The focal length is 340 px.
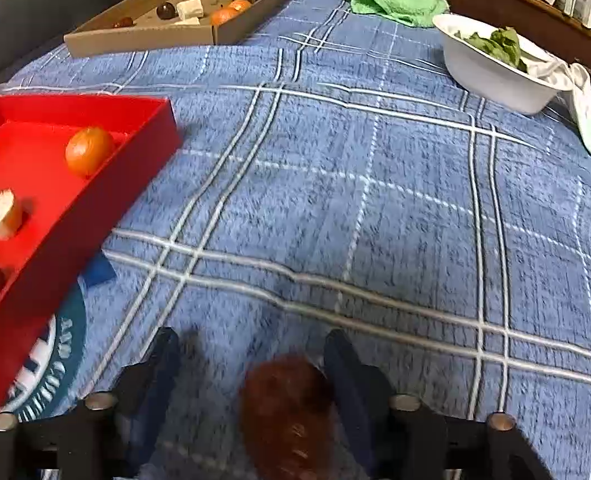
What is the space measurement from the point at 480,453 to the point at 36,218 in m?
0.240

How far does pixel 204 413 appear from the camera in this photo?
114 mm

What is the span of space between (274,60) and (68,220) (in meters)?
0.219

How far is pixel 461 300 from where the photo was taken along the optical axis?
0.147 metres

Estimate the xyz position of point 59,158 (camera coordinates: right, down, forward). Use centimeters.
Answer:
(-16.9, -6.1, 20.0)

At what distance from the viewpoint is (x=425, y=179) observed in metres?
0.194

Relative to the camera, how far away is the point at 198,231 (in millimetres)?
166

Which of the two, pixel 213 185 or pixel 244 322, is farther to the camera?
pixel 213 185

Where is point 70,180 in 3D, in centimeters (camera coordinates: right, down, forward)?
(-14.7, -4.1, 18.6)

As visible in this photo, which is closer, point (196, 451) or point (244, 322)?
point (196, 451)

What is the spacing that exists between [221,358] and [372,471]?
0.080 metres

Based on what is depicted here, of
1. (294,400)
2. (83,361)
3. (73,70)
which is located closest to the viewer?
(294,400)

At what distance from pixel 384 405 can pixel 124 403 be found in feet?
0.213

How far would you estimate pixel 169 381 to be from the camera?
0.095m

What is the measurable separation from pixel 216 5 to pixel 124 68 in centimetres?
21.6

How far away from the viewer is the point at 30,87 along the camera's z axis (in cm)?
27.5

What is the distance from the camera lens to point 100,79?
0.279 m

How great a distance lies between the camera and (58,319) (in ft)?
0.434

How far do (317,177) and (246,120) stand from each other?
0.073m

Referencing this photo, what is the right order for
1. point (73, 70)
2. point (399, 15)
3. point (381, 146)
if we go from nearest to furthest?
point (381, 146) → point (73, 70) → point (399, 15)

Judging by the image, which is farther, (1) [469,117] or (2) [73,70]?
(2) [73,70]

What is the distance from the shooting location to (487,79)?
0.235 metres

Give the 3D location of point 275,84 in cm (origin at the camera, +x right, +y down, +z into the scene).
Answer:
(-1.3, -12.4, 25.2)
